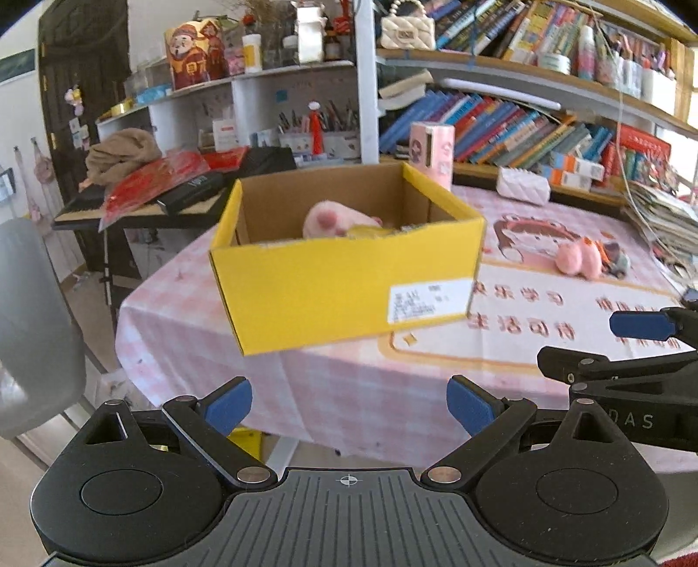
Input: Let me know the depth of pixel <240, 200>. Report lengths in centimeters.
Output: Approx. 36.8 centimeters
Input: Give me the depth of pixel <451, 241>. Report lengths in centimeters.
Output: Approx. 26.6 centimeters
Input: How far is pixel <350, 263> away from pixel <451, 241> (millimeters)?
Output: Approx. 89 millimeters
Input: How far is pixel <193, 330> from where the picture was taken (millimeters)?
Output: Approx. 342 millimeters
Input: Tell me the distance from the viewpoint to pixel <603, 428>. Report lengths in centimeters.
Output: Approx. 6.5 centimeters
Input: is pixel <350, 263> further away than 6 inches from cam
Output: Yes
